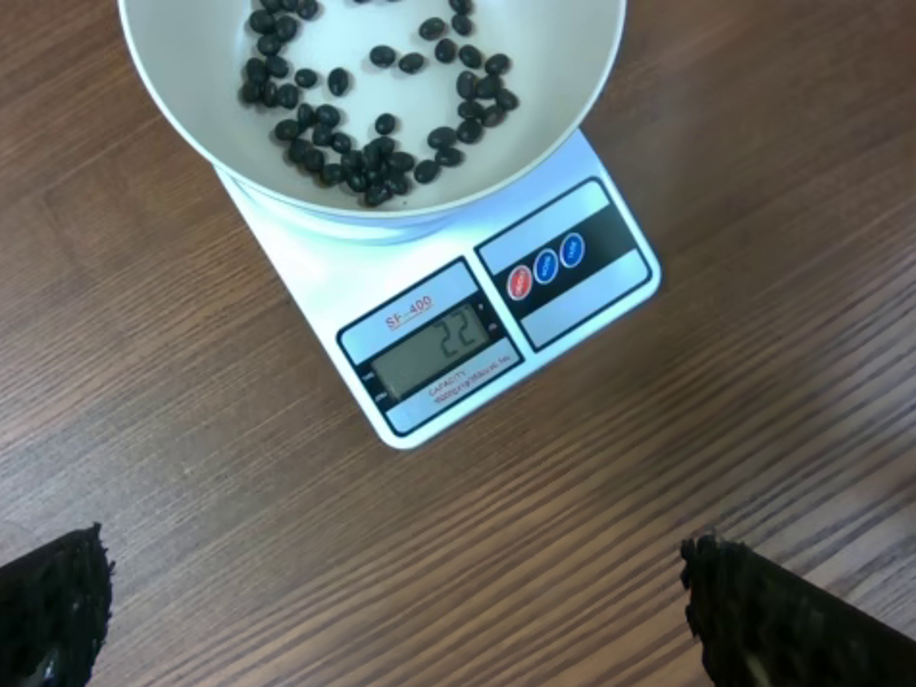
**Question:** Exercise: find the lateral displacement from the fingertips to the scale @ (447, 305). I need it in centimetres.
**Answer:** right: 1.5 centimetres

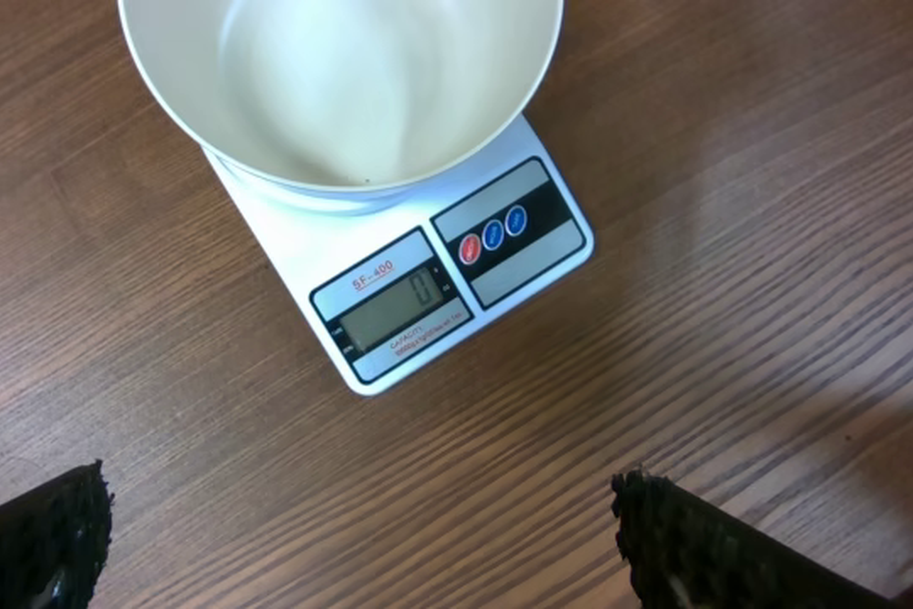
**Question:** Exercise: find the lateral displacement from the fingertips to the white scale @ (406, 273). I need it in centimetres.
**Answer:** right: 1.6 centimetres

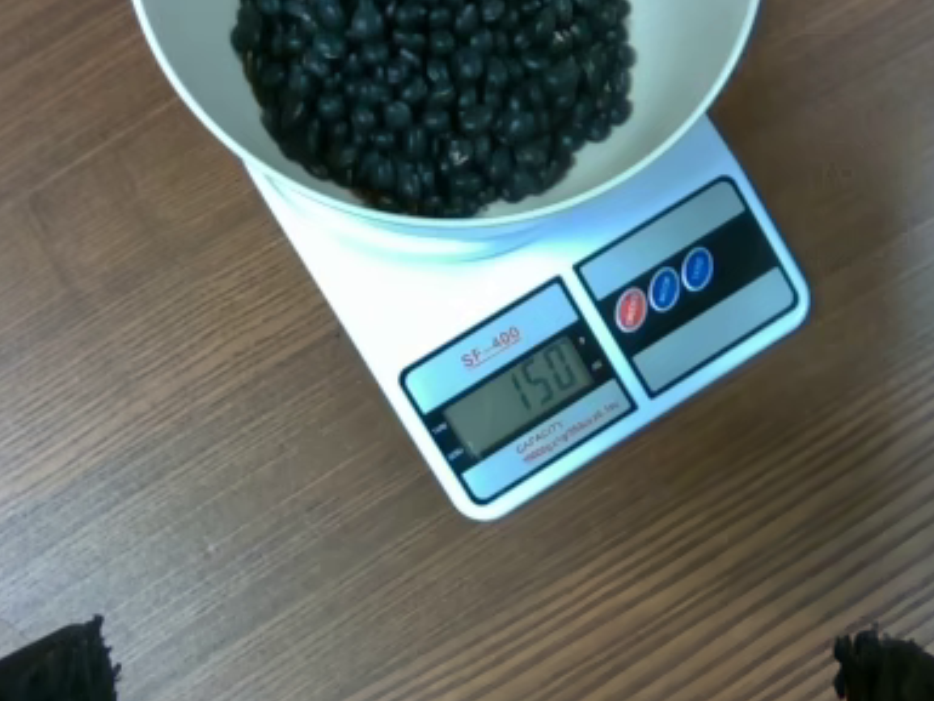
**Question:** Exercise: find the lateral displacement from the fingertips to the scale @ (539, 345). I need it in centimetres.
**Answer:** right: 1.5 centimetres

